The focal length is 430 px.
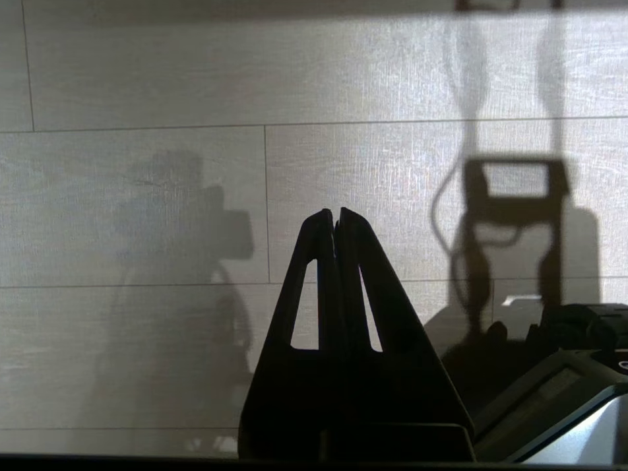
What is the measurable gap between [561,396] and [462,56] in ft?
1.227

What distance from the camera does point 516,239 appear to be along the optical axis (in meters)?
0.536

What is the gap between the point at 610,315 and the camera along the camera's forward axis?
0.459m

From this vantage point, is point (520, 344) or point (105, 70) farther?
point (520, 344)

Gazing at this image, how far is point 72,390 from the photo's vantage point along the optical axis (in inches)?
21.89

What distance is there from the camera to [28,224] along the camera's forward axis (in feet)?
1.729

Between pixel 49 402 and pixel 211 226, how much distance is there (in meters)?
0.330

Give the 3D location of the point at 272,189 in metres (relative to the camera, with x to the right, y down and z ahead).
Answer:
(-0.050, -0.056, 0.523)

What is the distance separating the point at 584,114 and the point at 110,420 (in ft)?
2.326

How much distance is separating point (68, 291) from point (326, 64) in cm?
42.7

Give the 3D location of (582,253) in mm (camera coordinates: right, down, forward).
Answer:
(330, 22, 539)

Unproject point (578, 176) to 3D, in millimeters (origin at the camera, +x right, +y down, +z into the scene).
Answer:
(317, -71, 527)

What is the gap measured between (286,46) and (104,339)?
430mm

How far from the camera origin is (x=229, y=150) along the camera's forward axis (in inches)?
20.35

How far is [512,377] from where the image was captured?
1.833 ft

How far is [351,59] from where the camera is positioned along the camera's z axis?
506 millimetres

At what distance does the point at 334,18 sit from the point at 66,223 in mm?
409

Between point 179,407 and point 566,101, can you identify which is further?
point 179,407

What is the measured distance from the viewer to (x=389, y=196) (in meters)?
0.527

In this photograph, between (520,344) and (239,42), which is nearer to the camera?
(239,42)

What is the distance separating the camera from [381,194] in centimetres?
52.7
